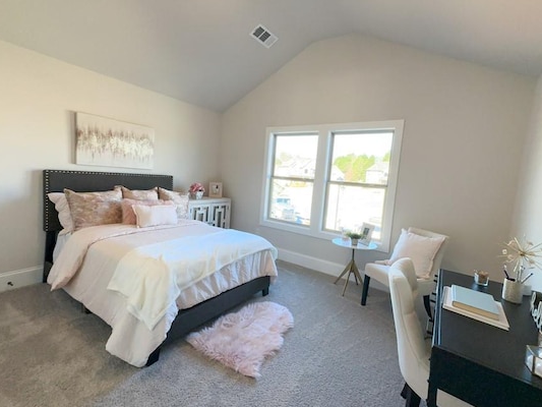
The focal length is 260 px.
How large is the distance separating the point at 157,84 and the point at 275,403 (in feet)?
12.7

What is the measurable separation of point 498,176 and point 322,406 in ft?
8.81

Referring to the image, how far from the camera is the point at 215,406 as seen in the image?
1595 mm

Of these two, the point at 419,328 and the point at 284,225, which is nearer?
the point at 419,328

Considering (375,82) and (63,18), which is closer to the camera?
(63,18)

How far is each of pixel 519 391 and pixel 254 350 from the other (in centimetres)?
158

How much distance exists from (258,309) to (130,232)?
1481mm

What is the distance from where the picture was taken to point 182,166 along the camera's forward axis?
4.32 m

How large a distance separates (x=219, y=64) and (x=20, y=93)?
221 cm

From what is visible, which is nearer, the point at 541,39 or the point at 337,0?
the point at 541,39

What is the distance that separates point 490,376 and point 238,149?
423 centimetres

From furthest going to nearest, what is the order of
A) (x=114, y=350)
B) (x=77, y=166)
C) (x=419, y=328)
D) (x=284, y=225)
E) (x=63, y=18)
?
(x=284, y=225), (x=77, y=166), (x=63, y=18), (x=114, y=350), (x=419, y=328)

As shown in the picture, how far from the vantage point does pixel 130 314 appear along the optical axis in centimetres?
184

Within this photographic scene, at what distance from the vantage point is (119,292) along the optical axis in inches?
77.3

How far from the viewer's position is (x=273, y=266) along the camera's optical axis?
293 cm

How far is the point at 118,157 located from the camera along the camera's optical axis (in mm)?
3420

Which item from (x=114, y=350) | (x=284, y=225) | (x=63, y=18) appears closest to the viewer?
(x=114, y=350)

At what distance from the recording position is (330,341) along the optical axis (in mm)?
2291

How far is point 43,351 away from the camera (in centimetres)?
192

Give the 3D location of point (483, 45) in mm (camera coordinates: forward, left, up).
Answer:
(2230, -1840, 1374)

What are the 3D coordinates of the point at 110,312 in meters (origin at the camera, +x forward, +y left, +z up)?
(2.07, 1.26, -0.85)

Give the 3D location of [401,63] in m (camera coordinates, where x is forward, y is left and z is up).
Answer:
(3.10, -1.56, 1.69)

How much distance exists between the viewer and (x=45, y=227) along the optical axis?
9.41 ft
